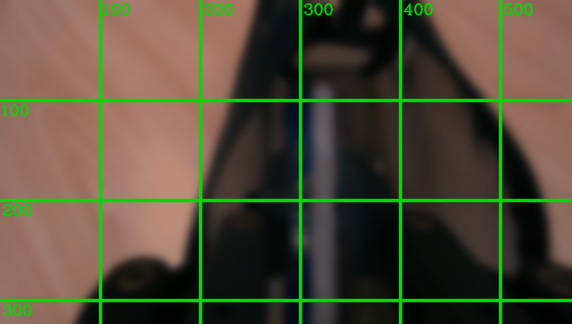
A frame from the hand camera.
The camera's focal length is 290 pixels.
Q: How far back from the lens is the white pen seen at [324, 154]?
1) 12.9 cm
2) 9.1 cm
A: 1
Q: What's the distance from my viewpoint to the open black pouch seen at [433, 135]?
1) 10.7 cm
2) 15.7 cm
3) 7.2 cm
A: 2
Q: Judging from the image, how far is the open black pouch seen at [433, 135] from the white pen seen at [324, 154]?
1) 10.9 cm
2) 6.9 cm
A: 2
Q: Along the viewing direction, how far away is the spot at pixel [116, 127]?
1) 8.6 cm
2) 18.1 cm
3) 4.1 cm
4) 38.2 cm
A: 2
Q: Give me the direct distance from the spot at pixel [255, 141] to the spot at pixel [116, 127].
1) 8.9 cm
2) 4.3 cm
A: 1
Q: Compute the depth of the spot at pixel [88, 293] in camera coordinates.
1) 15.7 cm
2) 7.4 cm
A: 1
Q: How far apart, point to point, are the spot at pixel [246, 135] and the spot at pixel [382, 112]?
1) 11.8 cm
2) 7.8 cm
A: 2
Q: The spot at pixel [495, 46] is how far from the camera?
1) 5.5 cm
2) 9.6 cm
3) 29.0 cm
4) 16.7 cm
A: 4
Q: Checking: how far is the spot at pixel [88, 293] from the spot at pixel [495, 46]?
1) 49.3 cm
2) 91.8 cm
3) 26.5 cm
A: 3
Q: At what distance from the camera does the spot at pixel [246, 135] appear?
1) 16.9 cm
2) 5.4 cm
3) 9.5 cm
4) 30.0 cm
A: 1
